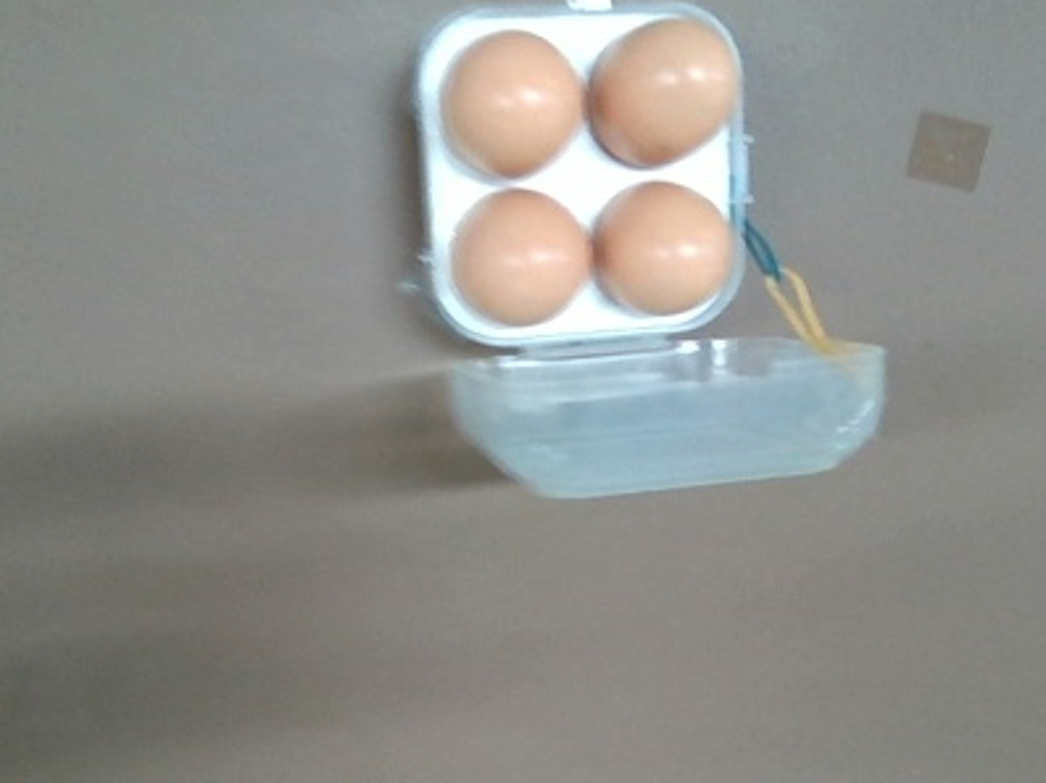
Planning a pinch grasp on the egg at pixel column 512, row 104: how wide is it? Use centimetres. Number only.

4.1

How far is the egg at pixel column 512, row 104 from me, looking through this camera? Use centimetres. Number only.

29.2

